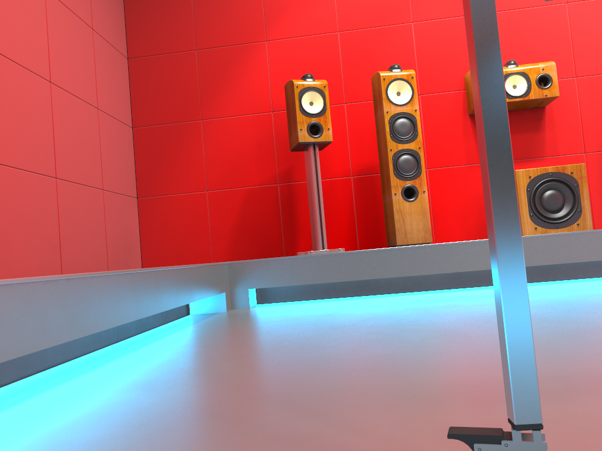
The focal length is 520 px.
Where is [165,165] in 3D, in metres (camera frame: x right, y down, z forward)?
(-0.94, -0.42, 3.63)

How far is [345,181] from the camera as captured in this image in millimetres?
3502

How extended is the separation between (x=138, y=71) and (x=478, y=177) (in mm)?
2455

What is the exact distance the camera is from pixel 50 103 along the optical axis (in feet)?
8.72

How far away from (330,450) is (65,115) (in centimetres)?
265

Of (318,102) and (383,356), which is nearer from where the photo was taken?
(383,356)

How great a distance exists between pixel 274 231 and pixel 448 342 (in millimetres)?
2308

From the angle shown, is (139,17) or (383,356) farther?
(139,17)

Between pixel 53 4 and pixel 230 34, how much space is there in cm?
120

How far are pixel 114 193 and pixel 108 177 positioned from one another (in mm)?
113

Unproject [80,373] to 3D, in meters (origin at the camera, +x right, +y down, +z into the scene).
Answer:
(-0.56, 0.38, 1.33)

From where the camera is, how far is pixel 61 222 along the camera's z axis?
2.66m

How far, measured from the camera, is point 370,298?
2688mm

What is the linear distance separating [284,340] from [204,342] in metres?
0.28

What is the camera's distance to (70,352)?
5.09ft

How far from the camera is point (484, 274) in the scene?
2812mm

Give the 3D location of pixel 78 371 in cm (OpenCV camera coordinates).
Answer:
(-58, 38, 135)

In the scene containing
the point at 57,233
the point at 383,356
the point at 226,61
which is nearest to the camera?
the point at 383,356

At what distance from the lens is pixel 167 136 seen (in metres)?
3.64

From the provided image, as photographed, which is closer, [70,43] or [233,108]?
[70,43]

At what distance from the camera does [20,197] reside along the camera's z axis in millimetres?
2346

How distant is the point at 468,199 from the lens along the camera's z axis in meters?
3.42

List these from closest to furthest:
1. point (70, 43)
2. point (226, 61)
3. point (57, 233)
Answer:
point (57, 233) < point (70, 43) < point (226, 61)
